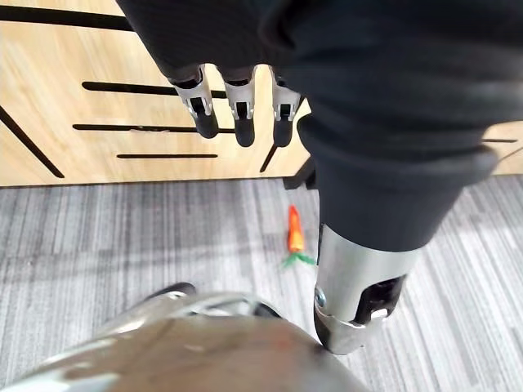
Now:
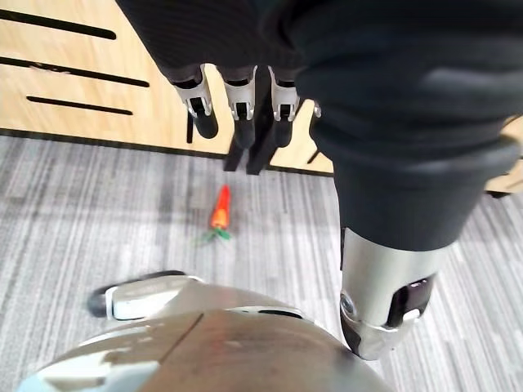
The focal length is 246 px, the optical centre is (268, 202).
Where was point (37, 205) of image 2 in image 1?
[126, 254]
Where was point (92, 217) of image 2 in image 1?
[180, 258]
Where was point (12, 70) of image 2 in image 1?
[110, 134]
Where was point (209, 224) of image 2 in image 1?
[287, 249]
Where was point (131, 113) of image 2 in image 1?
[216, 156]
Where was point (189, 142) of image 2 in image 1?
[262, 171]
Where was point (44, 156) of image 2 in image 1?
[120, 202]
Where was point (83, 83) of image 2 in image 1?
[180, 137]
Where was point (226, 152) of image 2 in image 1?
[293, 174]
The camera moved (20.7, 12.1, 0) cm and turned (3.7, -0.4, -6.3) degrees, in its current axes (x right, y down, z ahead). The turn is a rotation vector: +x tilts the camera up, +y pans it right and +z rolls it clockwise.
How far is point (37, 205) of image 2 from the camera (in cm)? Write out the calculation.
Match in image 1: (126, 254)
Lens distortion: small
Corrected for the turn = (126, 254) rotated by (-3.7, 0.4, 6.3) degrees = (121, 254)
Disparity in x = 121 - 37 = 84 px
Pixels from centre = 121 - 268 = -147 px
Depth = (focal length * move right - pixels from centre * move ahead) / disparity = (246 * 20.7 - (-147) * 0) / 84 = (5092.2 - 0) / 84 = 5092.2 / 84 = 60.6 cm
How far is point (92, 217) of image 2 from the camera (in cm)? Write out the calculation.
Match in image 1: (180, 258)
Lens distortion: small
Corrected for the turn = (180, 258) rotated by (-3.7, 0.4, 6.3) degrees = (174, 265)
Disparity in x = 174 - 92 = 82 px
Pixels from centre = 174 - 268 = -94 px
Depth = (focal length * move right - pixels from centre * move ahead) / disparity = (246 * 20.7 - (-94) * 0) / 82 = (5092.2 - 0) / 82 = 5092.2 / 82 = 62.1 cm
